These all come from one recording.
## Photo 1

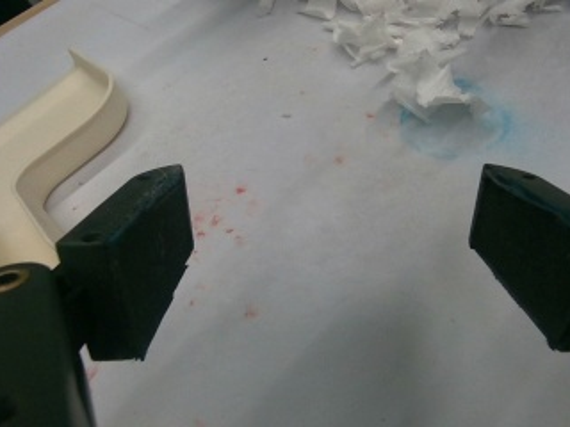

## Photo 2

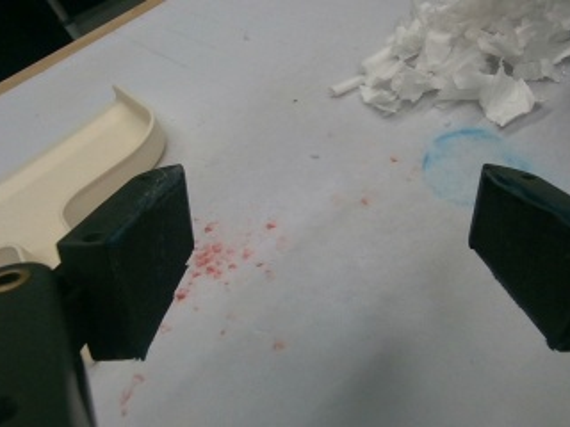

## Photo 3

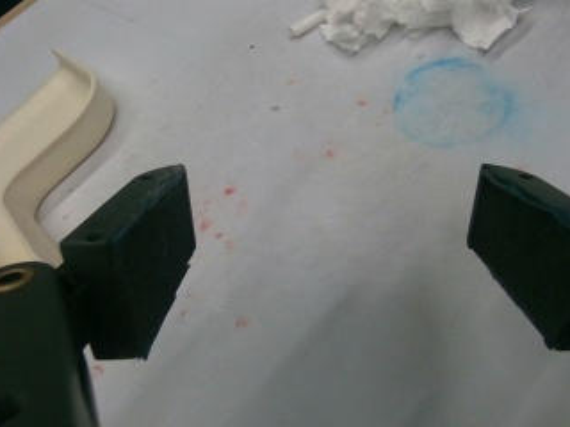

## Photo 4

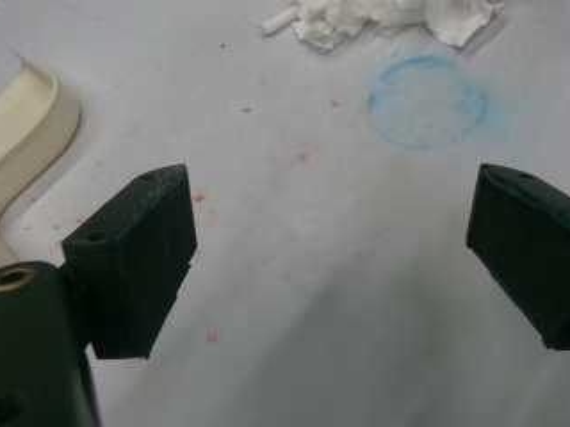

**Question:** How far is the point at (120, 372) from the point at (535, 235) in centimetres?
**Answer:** Straight line: 13.3cm.

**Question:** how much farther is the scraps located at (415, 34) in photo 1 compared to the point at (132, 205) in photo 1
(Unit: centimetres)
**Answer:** The scraps located at (415, 34) in photo 1 is 10.8cm farther back.

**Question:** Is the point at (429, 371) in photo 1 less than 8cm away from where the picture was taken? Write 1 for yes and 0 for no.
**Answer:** 0

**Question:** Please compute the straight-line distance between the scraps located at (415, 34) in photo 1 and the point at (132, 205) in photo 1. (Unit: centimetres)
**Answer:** Close to 17.1cm.

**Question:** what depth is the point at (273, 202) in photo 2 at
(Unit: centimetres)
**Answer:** 19.5cm, roughly.

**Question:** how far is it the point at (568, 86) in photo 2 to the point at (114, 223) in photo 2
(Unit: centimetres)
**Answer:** Around 22.0cm, point to point.

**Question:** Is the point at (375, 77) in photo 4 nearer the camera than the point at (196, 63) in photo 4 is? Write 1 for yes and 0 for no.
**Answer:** 1

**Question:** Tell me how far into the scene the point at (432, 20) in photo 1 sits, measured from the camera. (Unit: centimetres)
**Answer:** It's roughly 19.7cm from the lens.

